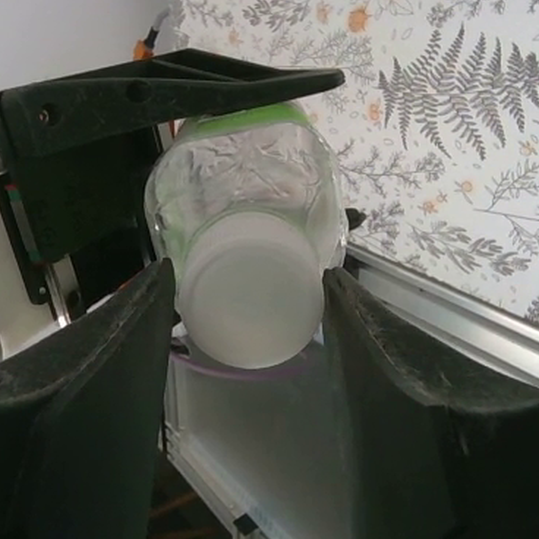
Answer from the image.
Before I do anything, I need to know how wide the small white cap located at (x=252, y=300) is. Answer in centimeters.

The small white cap located at (x=252, y=300): about 3.2 cm.

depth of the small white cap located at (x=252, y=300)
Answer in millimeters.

Somewhere near 128 mm.

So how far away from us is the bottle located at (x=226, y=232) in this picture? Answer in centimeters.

About 13.0 cm from the camera.

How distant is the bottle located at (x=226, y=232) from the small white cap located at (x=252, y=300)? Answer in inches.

Estimated: 0.6 in.

